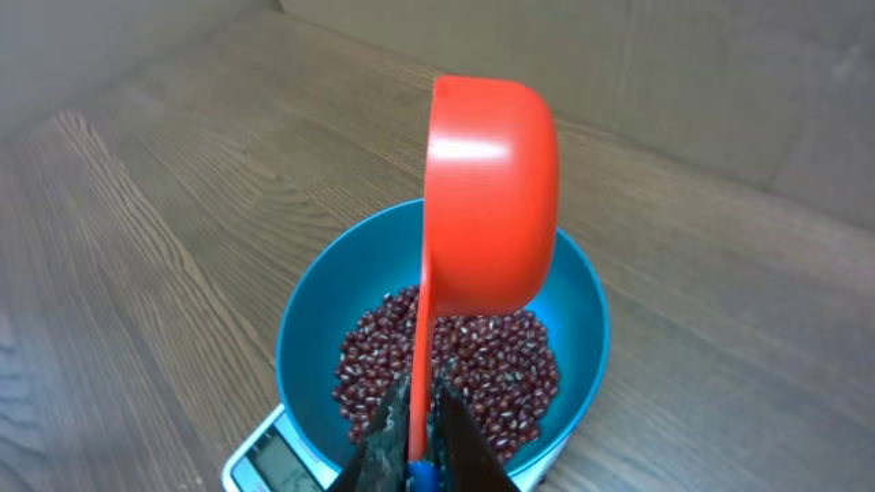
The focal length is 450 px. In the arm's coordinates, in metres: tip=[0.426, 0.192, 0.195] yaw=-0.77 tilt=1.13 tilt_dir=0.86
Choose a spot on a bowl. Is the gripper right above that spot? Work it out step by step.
Bowl: at (369, 264)
Spot straight below the gripper: below the image
Gap right in the image ≈ -0.059 m
Gap up in the image ≈ 0.140 m
Image right, in the arm's axes = (cos(yaw), sin(yaw)) = (cos(-0.77), sin(-0.77)) = (0.718, -0.696)
Image up, in the arm's axes = (-sin(yaw), cos(yaw)) = (0.696, 0.718)
Move = gap right × image right + gap up × image up = -0.059 × (0.718, -0.696) + 0.140 × (0.696, 0.718) = (0.055, 0.142) m
New position = tip + move = (0.426, 0.192) + (0.055, 0.142) = (0.481, 0.334) m
Length of the move = √(0.055² + 0.142²) = 0.152 m
Lined up (within 0.02 m)? 0.152 ≥ 0.02, so no
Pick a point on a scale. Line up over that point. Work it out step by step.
Scale: at (275, 465)
Spot straight below the gripper: below the image
Gap right in the image ≈ -0.125 m
Gap up in the image ≈ 0.037 m
Image right, in the arm's axes = (cos(yaw), sin(yaw)) = (cos(-0.77), sin(-0.77)) = (0.718, -0.696)
Image up, in the arm's axes = (-sin(yaw), cos(yaw)) = (0.696, 0.718)
Move = gap right × image right + gap up × image up = -0.125 × (0.718, -0.696) + 0.037 × (0.696, 0.718) = (-0.064, 0.114) m
New position = tip + move = (0.426, 0.192) + (-0.064, 0.114) = (0.362, 0.306) m
Length of the move = √((-0.064)² + 0.114²) = 0.131 m
Lined up already (within 0.02 m)? 0.131 ≥ 0.02, so no
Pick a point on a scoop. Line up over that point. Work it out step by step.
Scoop: at (494, 149)
Spot straight below the gripper: below the image
Gap right in the image ≈ 0.017 m
Gap up in the image ≈ 0.036 m
Image right, in the arm's axes = (cos(yaw), sin(yaw)) = (cos(-0.77), sin(-0.77)) = (0.718, -0.696)
Image up, in the arm's axes = (-sin(yaw), cos(yaw)) = (0.696, 0.718)
Move = gap right × image right + gap up × image up = 0.017 × (0.718, -0.696) + 0.036 × (0.696, 0.718) = (0.037, 0.014) m
New position = tip + move = (0.426, 0.192) + (0.037, 0.014) = (0.463, 0.206) m
Length of the move = √(0.037² + 0.014²) = 0.040 m
Lined up already (within 0.02 m)? 0.040 ≥ 0.02, so no
